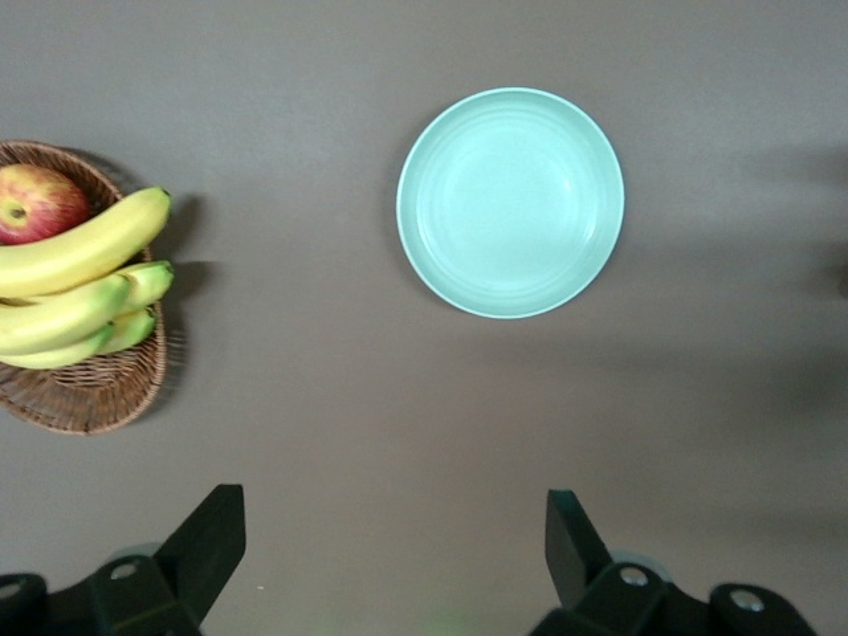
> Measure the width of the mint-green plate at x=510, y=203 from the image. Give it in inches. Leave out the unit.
7.9
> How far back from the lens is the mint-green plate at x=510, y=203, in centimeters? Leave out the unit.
46.7
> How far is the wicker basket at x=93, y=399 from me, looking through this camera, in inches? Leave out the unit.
20.5
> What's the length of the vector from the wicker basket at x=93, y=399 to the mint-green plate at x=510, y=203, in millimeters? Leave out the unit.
461
